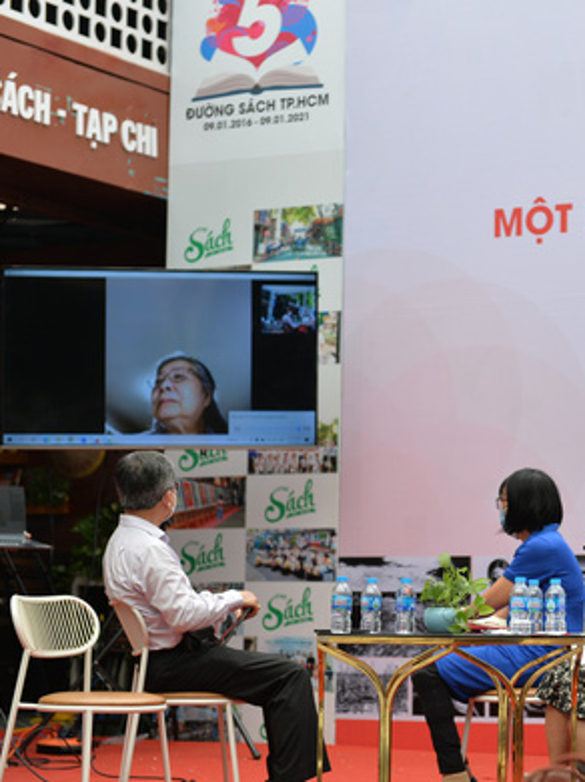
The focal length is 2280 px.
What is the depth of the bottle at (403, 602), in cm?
720.0
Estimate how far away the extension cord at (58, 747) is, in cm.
1115.0
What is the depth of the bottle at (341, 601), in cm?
707.0
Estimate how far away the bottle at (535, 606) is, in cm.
725.0
